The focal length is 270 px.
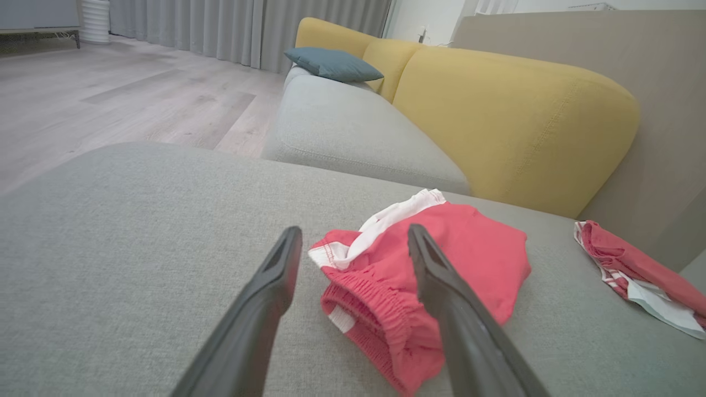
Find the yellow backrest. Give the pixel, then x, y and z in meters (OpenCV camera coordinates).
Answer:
(496, 110), at (0.411, -0.286, 0.763)

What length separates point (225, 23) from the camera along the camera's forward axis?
3051 mm

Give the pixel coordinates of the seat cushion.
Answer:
[110, 231]

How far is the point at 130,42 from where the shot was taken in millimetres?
2756

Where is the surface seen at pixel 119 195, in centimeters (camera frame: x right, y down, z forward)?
(-24.7, -1.6, 27.8)

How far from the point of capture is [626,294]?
13.50 inches

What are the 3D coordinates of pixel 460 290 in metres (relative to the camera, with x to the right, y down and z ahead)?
(0.029, 0.022, 0.073)

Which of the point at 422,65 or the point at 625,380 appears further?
the point at 422,65

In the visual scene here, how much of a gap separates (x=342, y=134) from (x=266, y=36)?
3.316 metres

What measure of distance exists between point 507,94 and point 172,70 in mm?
2594

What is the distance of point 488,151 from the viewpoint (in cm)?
76.4

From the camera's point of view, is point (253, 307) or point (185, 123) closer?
point (253, 307)

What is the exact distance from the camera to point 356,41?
253.8 cm

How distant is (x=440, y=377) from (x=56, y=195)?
400 millimetres

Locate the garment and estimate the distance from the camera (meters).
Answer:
(474,248), 0.319 meters

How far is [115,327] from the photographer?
0.563ft

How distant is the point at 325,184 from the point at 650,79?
0.910 meters

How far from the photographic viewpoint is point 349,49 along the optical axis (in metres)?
2.570

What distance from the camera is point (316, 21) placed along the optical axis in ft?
8.355

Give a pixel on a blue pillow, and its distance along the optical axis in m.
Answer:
[333,64], 1.587 m

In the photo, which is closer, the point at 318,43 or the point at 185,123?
the point at 185,123
